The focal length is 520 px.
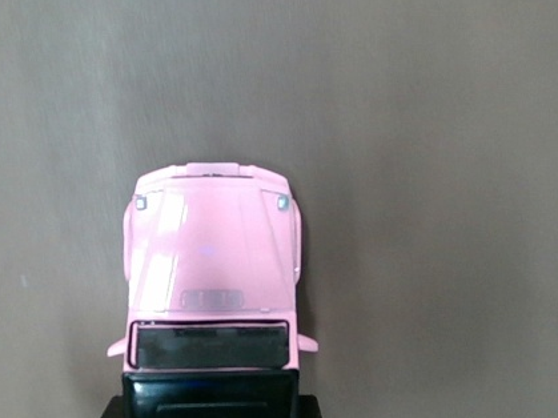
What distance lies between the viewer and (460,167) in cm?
16.8

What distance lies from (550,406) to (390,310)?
0.06 meters

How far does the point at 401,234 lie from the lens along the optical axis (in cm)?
16.8

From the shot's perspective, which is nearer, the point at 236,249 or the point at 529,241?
the point at 236,249

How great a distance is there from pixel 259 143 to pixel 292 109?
15 mm

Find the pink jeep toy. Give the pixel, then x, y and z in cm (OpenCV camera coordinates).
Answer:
[212, 261], at (-1.9, 1.5, 14.2)

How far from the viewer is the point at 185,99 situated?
0.526ft

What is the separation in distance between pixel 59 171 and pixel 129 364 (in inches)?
2.67

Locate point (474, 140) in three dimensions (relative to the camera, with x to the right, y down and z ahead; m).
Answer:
(0.062, -0.022, 0.168)

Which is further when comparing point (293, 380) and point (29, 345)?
point (29, 345)

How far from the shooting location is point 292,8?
6.36 inches

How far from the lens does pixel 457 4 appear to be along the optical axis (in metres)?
0.17

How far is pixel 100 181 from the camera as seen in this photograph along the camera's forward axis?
0.524ft

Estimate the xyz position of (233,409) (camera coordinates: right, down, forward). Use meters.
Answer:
(-0.011, 0.050, 0.127)

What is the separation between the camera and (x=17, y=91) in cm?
15.6

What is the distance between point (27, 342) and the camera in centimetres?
16.1

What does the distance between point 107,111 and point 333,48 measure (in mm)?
73

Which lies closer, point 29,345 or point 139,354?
point 139,354
